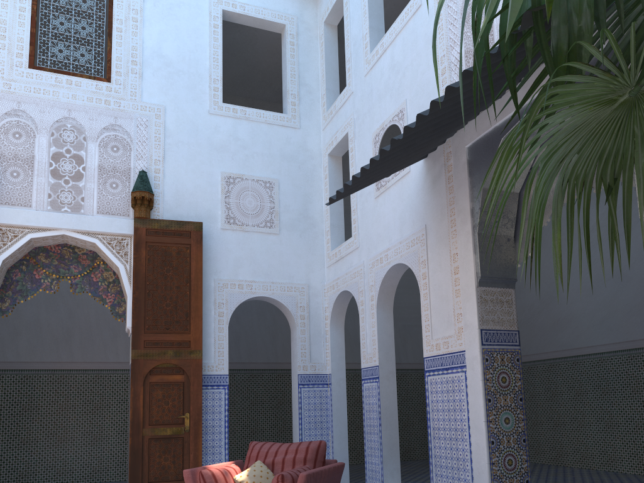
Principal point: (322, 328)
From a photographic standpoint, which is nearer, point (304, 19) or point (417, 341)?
point (304, 19)

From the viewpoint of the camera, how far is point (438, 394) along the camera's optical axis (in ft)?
11.5

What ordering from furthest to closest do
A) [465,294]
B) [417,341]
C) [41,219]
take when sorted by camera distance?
[417,341] > [41,219] > [465,294]

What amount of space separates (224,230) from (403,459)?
451cm

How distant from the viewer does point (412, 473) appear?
642 cm

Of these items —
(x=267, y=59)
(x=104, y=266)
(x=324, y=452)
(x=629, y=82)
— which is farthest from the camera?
(x=267, y=59)

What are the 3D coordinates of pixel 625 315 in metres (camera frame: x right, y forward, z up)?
(3.30, 5.98, 0.14)

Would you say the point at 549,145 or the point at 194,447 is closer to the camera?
the point at 549,145

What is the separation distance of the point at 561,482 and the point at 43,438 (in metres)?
5.62

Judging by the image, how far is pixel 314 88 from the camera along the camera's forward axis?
561 centimetres

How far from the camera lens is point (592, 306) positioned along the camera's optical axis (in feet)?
21.0

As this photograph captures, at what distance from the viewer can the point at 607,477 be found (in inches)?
223

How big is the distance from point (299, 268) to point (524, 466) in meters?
2.89

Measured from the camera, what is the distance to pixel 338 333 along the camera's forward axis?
524 centimetres

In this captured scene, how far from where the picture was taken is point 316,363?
17.0 ft

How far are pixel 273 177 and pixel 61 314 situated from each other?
10.4 feet

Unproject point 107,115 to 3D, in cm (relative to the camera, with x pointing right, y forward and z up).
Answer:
(-187, 480, 186)

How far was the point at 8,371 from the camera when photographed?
6256 mm

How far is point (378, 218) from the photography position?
14.3 ft

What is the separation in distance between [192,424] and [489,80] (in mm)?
3575

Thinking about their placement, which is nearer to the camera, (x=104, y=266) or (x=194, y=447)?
(x=194, y=447)

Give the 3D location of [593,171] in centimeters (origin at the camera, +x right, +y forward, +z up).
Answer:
(99, 200, 57)

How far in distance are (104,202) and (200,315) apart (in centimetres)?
126
